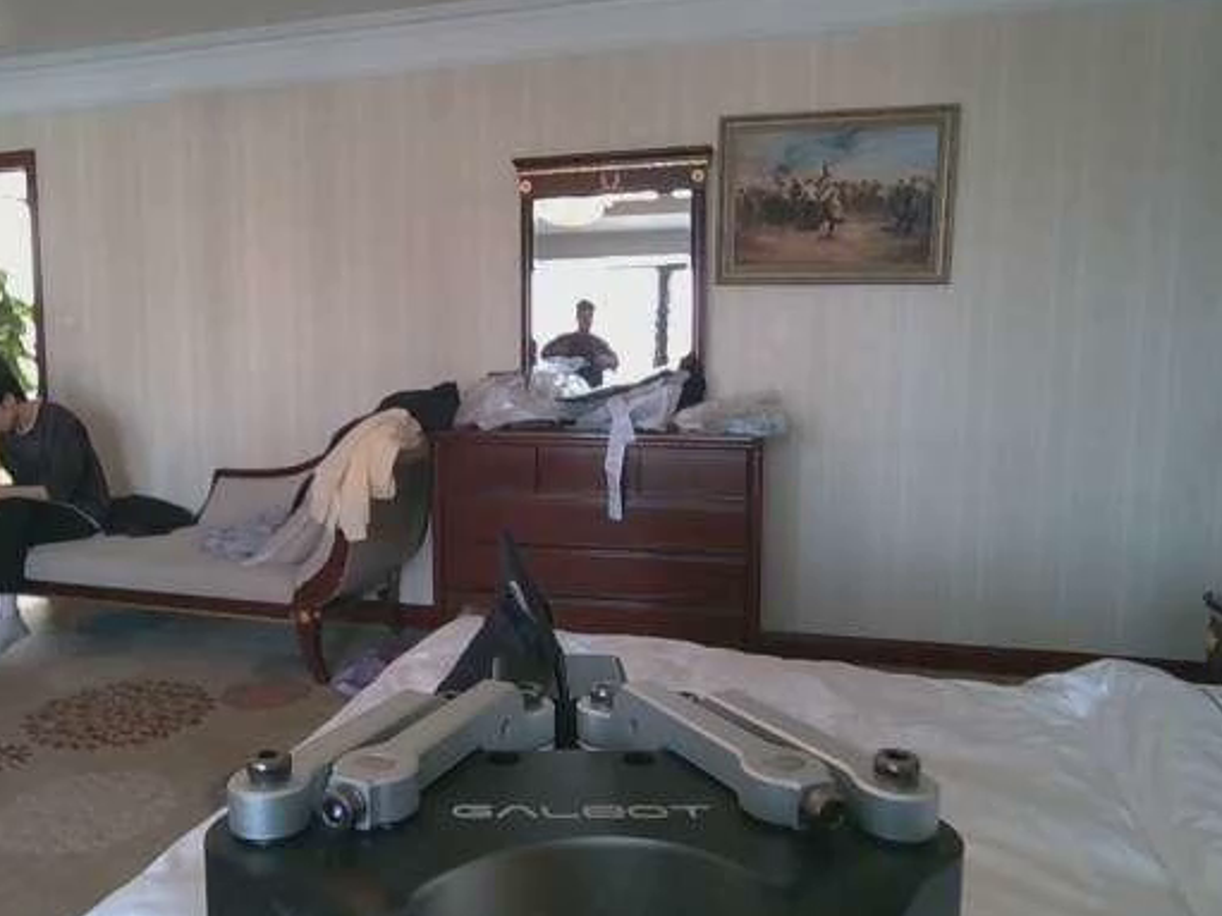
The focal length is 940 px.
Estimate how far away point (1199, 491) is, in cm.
314.0
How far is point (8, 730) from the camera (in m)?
2.916
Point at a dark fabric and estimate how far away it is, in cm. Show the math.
Location: (49, 458)
Opposite edges: (31, 431), (101, 521)
Apparent size = √((101 − 31)² + (521 − 431)²) = 114 px
Real size ≈ 47.7 cm
Depth = focal length × real size ÷ apparent size = 940 × 47.7 ÷ 114 = 393.3 cm
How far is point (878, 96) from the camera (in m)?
3.304
